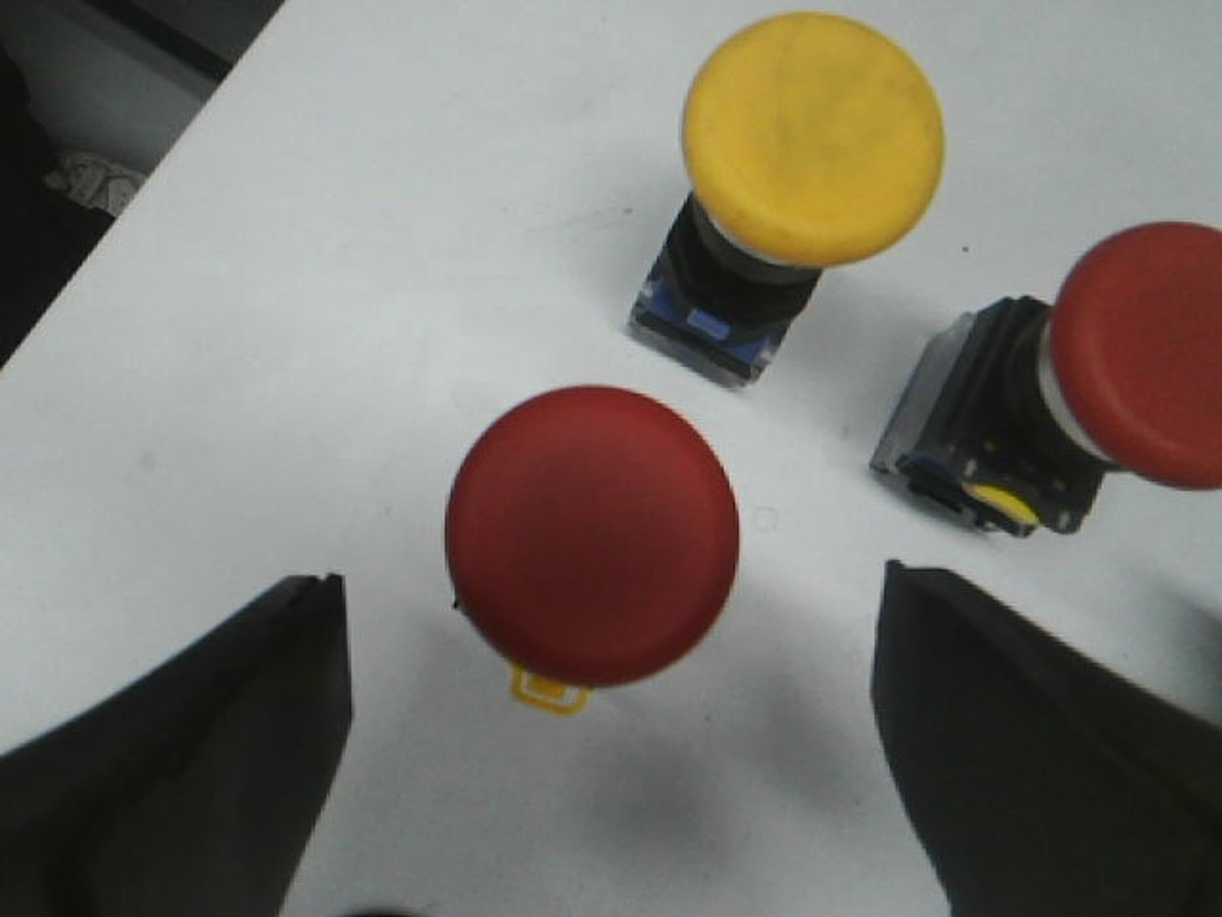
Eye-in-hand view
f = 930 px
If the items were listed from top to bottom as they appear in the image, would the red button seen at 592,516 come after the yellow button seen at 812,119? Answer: yes
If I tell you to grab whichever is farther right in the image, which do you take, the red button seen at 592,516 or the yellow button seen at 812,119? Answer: the yellow button
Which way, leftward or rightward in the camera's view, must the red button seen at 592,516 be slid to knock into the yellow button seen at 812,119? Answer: rightward
